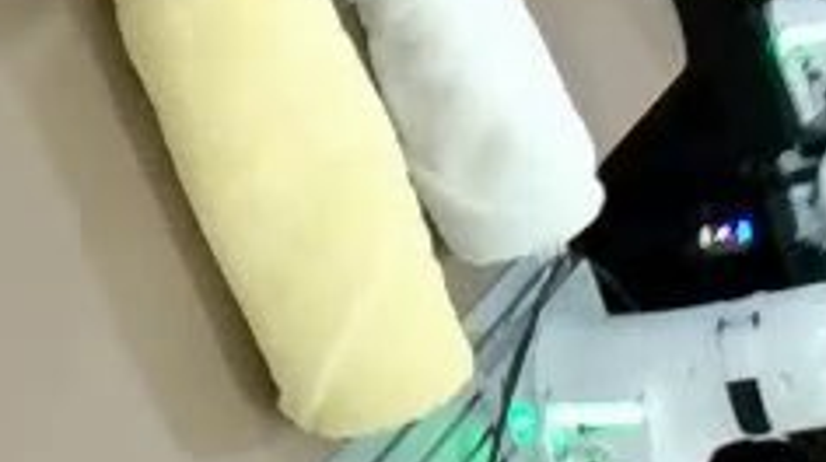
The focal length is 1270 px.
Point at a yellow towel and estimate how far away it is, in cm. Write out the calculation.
Location: (243, 57)
Edge pixels: (190, 201), (383, 116)
Size in the image = √((383 - 190)² + (201 - 116)²) = 211 px
Physical size ≈ 7.8 cm
Depth = focal length × physical size / size in the image = 1270 × 7.8 / 211 = 46.9 cm
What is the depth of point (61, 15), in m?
0.46
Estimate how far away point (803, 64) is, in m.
1.82
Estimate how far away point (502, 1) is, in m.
0.58
